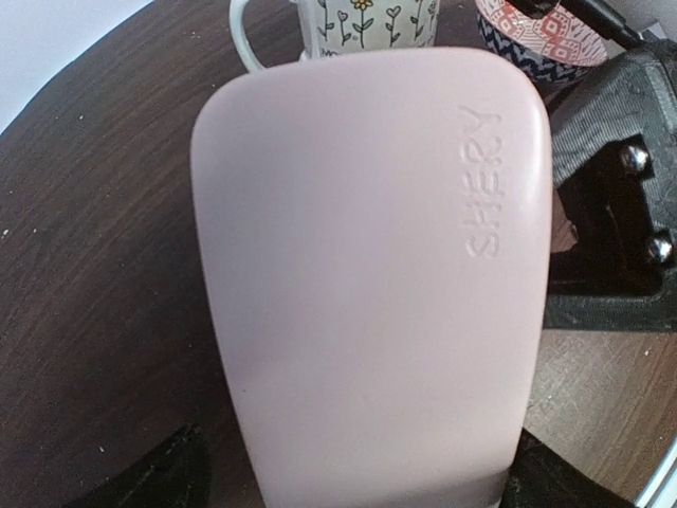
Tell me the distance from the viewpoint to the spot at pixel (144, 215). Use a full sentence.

The spot at pixel (144, 215) appears at a camera distance of 23.1 centimetres.

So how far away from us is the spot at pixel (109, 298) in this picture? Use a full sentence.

From where the picture was taken, the spot at pixel (109, 298) is about 21.4 centimetres away.

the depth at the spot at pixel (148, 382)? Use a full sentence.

In this image, the depth of the spot at pixel (148, 382) is roughly 19.6 centimetres.

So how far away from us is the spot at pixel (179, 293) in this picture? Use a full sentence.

The depth of the spot at pixel (179, 293) is 21.2 centimetres.

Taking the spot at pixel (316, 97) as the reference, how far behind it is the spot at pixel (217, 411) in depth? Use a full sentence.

Depth-wise, the spot at pixel (217, 411) exceeds the spot at pixel (316, 97) by 13.6 centimetres.

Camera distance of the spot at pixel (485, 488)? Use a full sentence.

In camera coordinates, the spot at pixel (485, 488) has a depth of 7.0 centimetres.

